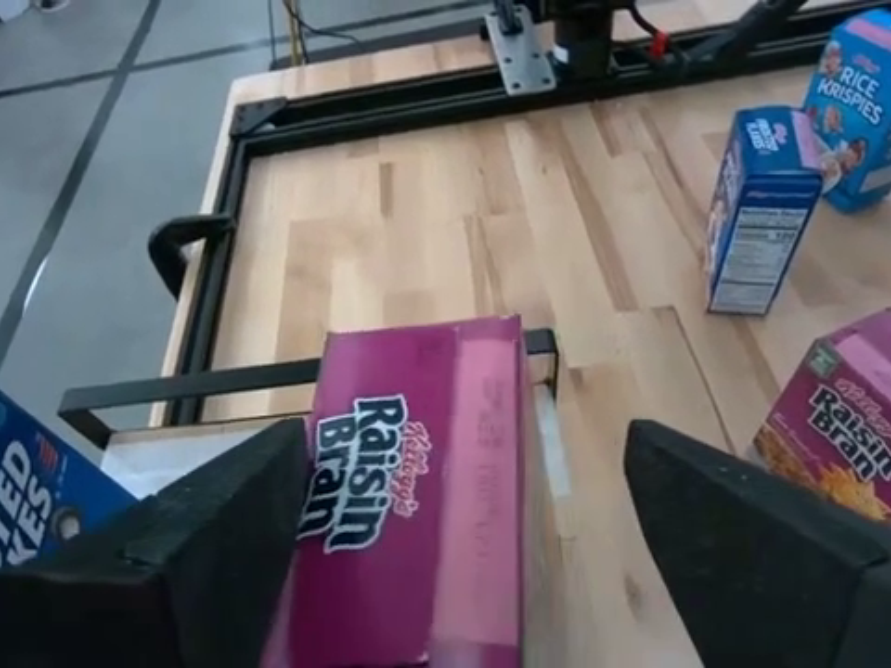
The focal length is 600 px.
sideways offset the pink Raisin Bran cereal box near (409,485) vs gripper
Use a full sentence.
With respect to the gripper tips, the lateral displacement of the pink Raisin Bran cereal box near (409,485) is 1.1 cm left.
